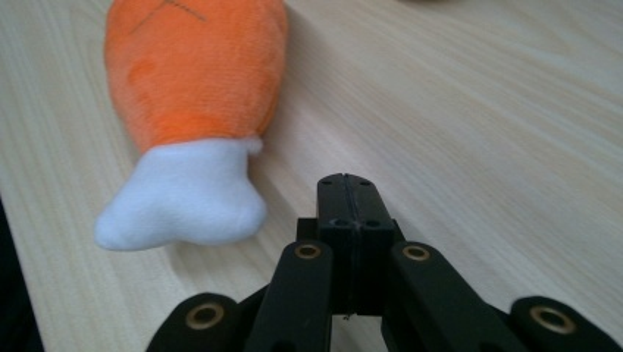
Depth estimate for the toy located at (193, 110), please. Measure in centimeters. 10.7cm.
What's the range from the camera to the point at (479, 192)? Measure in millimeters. 119mm.
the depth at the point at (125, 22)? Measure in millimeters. 117mm.
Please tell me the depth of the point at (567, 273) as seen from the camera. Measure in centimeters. 10.4cm.
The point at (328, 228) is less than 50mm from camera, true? Nope.
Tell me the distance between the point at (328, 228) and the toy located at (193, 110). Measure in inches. 2.5in.
